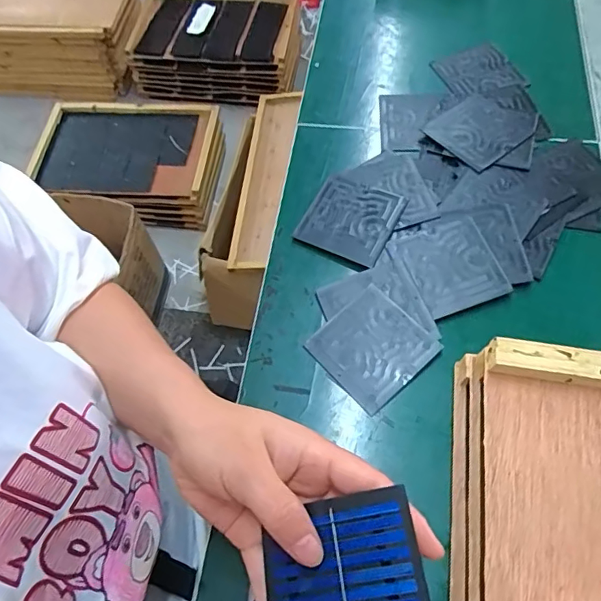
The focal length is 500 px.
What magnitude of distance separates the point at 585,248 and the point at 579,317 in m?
0.065

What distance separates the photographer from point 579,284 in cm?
41.6

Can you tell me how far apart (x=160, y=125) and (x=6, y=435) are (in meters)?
1.234

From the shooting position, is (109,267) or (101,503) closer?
(101,503)

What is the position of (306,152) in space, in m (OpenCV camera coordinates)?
(0.006, -0.151, 0.507)

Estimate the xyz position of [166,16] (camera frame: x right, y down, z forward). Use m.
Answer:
(-0.406, -0.862, 1.509)

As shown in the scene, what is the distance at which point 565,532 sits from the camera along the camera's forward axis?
0.947 feet

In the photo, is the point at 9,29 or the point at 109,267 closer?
the point at 109,267

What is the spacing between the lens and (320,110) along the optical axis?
1.748ft

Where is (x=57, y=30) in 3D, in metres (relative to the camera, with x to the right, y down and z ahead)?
(-0.699, -0.776, 1.431)

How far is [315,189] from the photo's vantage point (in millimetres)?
487

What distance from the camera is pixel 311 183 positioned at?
1.603ft

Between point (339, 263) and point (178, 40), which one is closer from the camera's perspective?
point (339, 263)

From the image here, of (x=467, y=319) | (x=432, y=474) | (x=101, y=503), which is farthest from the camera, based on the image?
(x=467, y=319)

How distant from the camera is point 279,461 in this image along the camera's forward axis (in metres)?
0.265

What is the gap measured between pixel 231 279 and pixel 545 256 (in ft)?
2.284

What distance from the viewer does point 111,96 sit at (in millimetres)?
1534

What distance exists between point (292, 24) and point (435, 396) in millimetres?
1402

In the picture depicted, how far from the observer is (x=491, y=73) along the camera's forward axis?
54.1 cm

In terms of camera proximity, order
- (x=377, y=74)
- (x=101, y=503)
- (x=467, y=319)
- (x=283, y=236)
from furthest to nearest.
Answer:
(x=377, y=74) → (x=283, y=236) → (x=467, y=319) → (x=101, y=503)

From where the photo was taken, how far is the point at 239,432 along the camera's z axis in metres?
0.269

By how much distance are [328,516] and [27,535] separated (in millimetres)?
161

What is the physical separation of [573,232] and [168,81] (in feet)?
4.468
